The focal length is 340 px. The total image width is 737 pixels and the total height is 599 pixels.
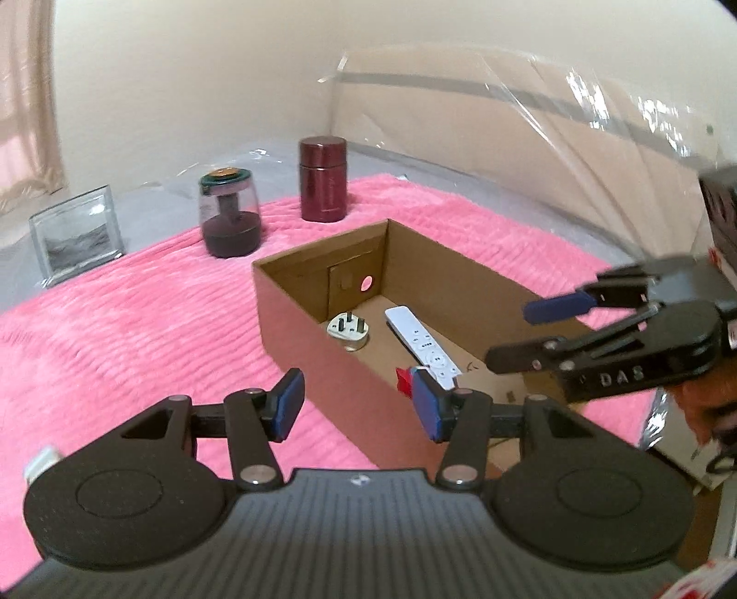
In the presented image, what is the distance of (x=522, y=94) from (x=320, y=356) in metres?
1.070

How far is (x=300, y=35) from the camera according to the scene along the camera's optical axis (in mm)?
1217

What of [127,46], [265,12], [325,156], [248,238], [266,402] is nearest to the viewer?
[266,402]

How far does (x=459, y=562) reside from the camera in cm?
3.8

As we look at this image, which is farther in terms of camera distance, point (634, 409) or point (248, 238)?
point (248, 238)

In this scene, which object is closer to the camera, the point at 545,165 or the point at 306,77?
the point at 545,165

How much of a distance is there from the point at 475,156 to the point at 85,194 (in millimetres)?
1178

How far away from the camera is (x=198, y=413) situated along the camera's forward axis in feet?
0.304

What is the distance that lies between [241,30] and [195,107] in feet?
1.265

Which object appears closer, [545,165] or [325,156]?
[325,156]

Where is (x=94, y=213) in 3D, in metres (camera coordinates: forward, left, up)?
(0.598, 0.603, 0.180)

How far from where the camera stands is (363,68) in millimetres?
1326

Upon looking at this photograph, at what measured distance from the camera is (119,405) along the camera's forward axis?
13.32 inches

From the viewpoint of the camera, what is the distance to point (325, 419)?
0.353 m

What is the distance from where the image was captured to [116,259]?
0.631 m

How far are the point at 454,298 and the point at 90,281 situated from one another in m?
0.673

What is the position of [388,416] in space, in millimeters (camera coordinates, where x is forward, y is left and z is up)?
(249, -22, -94)

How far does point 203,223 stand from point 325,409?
1.490 feet

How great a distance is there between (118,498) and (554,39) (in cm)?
128.7

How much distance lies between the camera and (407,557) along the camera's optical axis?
0.132 ft

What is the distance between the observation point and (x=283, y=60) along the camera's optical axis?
1240mm

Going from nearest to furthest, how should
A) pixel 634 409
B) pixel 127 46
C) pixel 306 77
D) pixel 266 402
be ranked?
1. pixel 266 402
2. pixel 634 409
3. pixel 127 46
4. pixel 306 77

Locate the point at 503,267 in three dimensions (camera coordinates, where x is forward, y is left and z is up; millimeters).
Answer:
(635, -284, 50)
